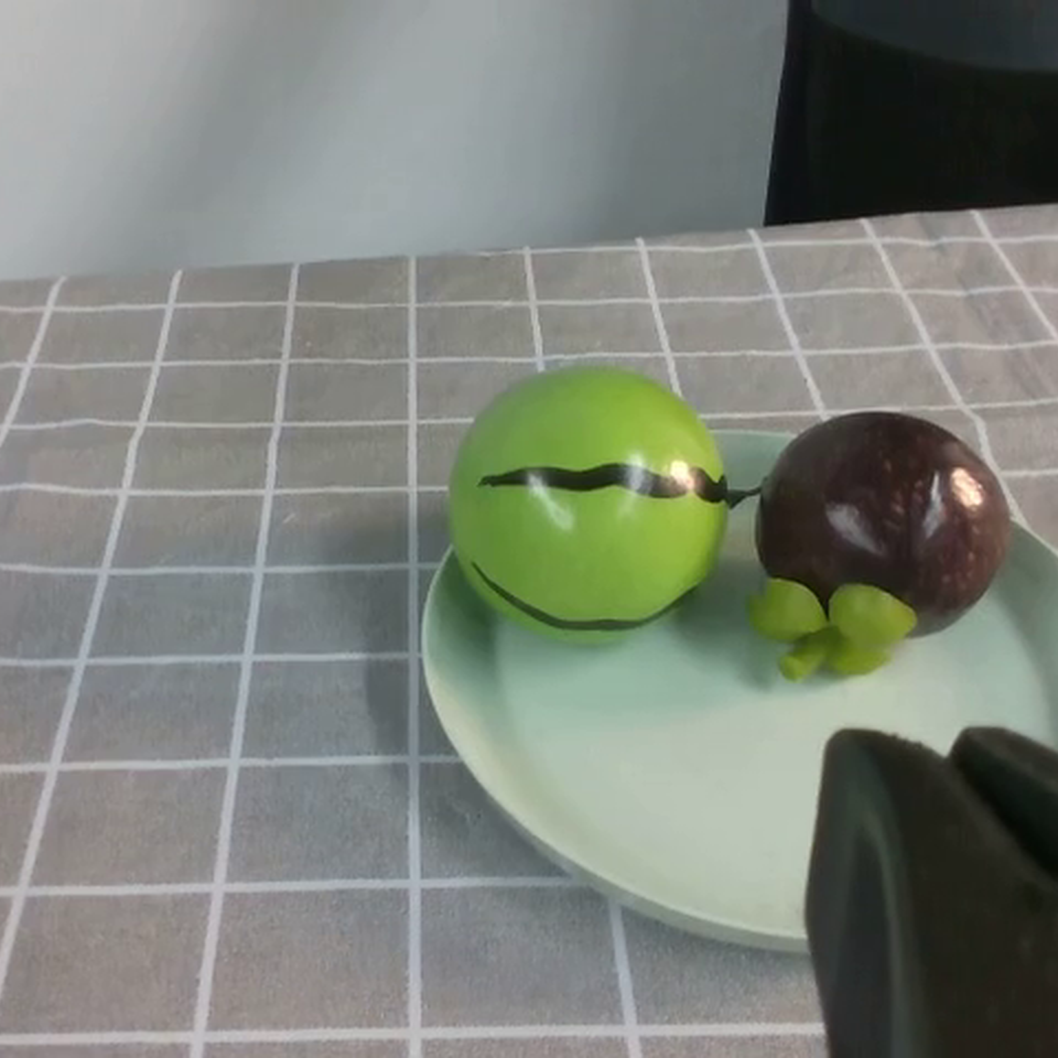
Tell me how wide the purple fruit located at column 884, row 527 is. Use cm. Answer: 6.6 cm.
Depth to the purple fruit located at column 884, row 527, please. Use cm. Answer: 35.6 cm.
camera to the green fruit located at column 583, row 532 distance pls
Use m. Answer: 0.358 m.
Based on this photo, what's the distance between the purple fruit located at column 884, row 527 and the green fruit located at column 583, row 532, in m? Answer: 0.080 m.
